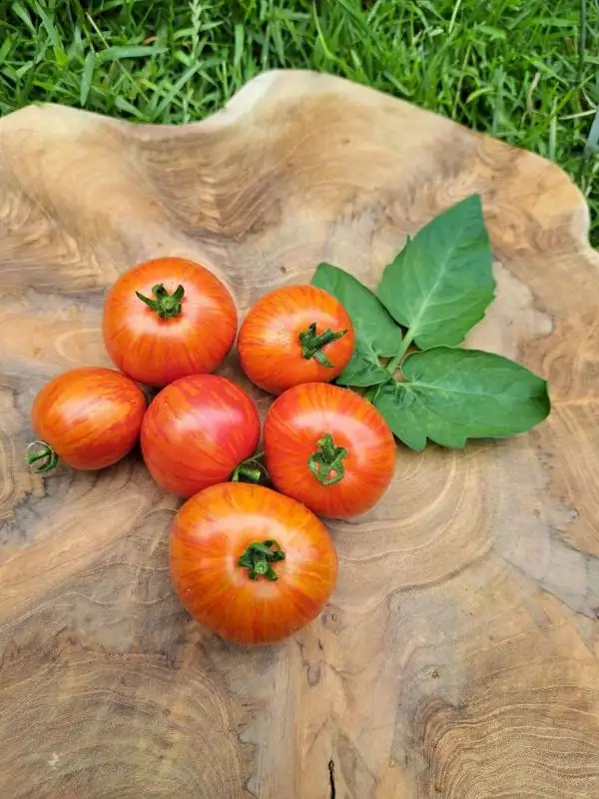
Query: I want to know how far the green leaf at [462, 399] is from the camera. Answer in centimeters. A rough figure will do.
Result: Roughly 44 centimeters.
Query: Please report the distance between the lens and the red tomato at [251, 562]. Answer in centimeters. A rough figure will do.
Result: Roughly 37 centimeters.
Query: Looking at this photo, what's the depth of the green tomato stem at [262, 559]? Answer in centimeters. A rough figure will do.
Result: Roughly 37 centimeters.
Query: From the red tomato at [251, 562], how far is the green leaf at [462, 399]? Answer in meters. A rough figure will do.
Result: Roughly 0.12 meters.
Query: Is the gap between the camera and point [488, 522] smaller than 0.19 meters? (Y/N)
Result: N.
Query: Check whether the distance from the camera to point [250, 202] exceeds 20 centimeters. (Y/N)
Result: Y.
